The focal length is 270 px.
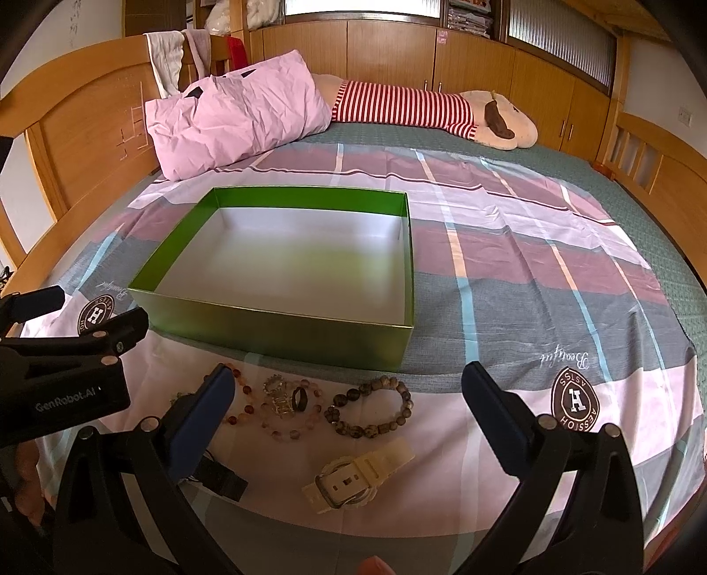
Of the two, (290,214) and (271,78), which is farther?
(271,78)

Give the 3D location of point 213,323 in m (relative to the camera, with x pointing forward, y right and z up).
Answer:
(0.224, -0.123, -0.032)

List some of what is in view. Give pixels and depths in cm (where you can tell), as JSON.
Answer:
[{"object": "empty green box", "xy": [283, 336], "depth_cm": 22.0}, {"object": "brown bead bracelet", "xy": [369, 407]}, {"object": "striped plush toy", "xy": [424, 111], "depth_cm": 83.8}, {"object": "cream watch", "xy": [358, 476], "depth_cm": 13.4}]

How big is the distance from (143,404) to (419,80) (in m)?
1.381

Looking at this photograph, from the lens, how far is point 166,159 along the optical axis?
1.692 feet

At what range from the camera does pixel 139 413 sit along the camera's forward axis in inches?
7.63

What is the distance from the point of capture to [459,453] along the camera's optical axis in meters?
0.185

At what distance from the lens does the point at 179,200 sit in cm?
48.4

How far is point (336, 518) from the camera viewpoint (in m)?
0.152

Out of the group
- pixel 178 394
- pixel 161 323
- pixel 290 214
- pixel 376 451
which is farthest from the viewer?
pixel 290 214

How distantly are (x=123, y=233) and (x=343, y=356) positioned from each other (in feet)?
1.646

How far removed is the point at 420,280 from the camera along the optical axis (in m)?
0.324

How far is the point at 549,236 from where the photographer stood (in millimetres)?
404

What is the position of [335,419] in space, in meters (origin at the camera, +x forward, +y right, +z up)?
(0.210, -0.012, -0.110)

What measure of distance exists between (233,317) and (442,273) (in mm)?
251

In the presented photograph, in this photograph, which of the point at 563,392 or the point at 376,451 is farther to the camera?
the point at 563,392

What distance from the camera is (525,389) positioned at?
0.220 meters

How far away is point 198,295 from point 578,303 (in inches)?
20.61
